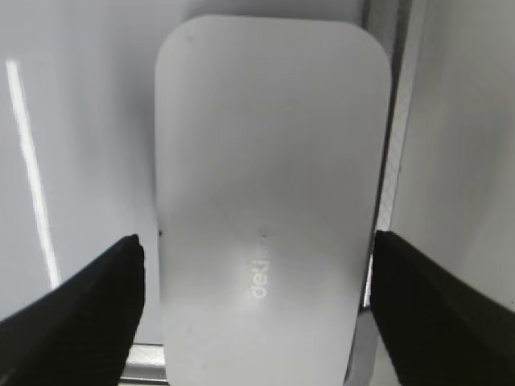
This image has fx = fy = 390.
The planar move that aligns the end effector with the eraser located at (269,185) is zero inches right and one inch up.
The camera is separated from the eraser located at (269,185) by four inches.
